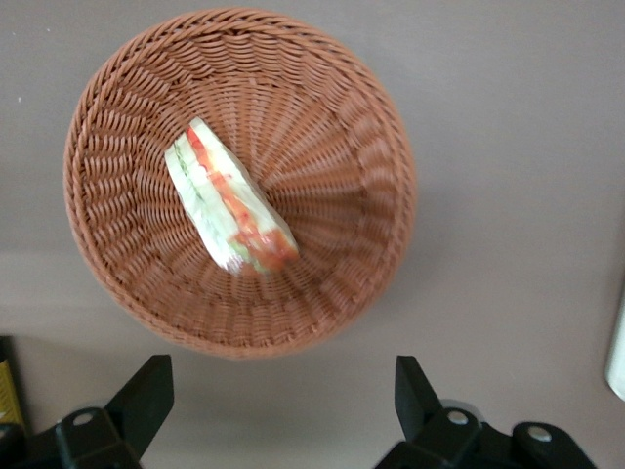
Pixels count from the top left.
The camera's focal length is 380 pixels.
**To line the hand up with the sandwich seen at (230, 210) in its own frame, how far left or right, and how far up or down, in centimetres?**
Aligning the claw with the sandwich seen at (230, 210) in the tool frame takes 4.5 centimetres to the left and 5.5 centimetres up.

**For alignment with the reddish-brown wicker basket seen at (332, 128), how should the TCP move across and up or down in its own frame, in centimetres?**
Move the gripper 2.9 centimetres to the right and 12.1 centimetres up.

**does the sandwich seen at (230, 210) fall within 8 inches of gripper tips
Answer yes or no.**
yes

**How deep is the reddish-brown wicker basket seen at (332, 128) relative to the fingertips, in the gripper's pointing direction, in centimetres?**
About 19.8 centimetres.

